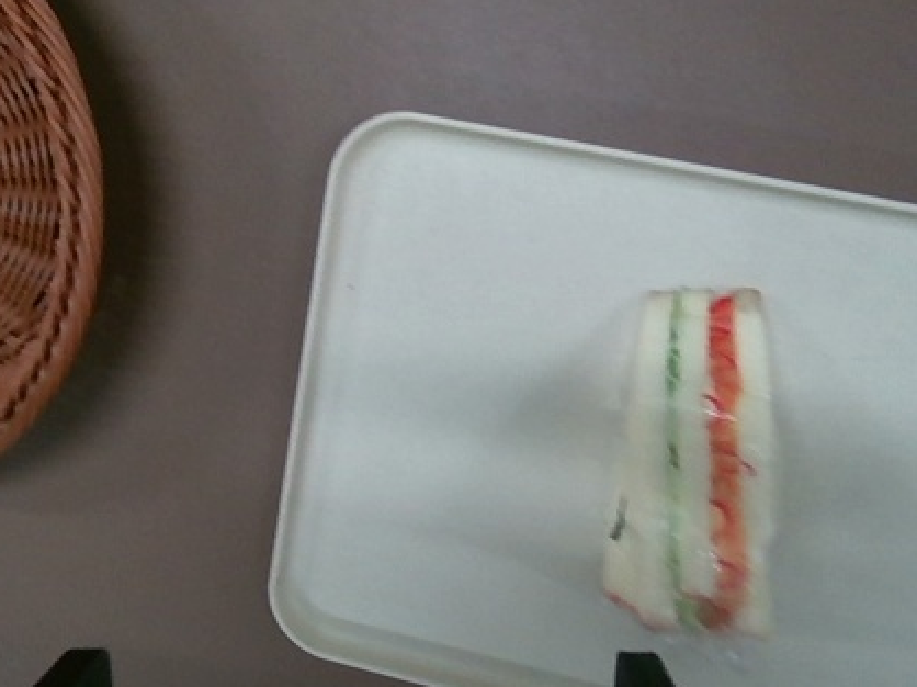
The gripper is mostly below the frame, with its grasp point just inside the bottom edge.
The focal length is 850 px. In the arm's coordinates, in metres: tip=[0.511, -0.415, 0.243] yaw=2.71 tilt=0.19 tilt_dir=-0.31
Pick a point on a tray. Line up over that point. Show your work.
Tray: pixel (450, 422)
Spot straight below the gripper: (499, 406)
Gap right in the picture ~ -0.022 m
Gap up in the picture ~ -0.009 m
Picture right, in the arm's axes = (cos(yaw), sin(yaw)) = (cos(2.71), sin(2.71)) = (-0.908, 0.418)
Picture up, in the arm's axes = (-sin(yaw), cos(yaw)) = (-0.418, -0.908)
Move = gap right * picture right + gap up * picture up = -0.022 * (-0.908, 0.418) + (-0.009) * (-0.418, -0.908) = (0.024, -0.001) m
Target = tip + move = (0.511, -0.415) + (0.024, -0.001) = (0.535, -0.416) m
Length of the move = sqrt(0.024**2 + (-0.001)**2) = 0.024 m
Lined up already (within 0.02 m)? 0.024 >= 0.02, so no
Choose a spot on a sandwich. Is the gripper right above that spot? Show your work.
Sandwich: pixel (698, 466)
Spot straight below the gripper: (499, 406)
Gap right in the picture ~ 0.085 m
Gap up in the picture ~ -0.014 m
Picture right, in the arm's axes = (cos(yaw), sin(yaw)) = (cos(2.71), sin(2.71)) = (-0.908, 0.418)
Picture up, in the arm's axes = (-sin(yaw), cos(yaw)) = (-0.418, -0.908)
Move = gap right * picture right + gap up * picture up = 0.085 * (-0.908, 0.418) + (-0.014) * (-0.418, -0.908) = (-0.071, 0.048) m
Target = tip + move = (0.511, -0.415) + (-0.071, 0.048) = (0.440, -0.367) m
Length of the move = sqrt((-0.071)**2 + 0.048**2) = 0.086 m
Lined up (within 0.02 m)? 0.086 >= 0.02, so no
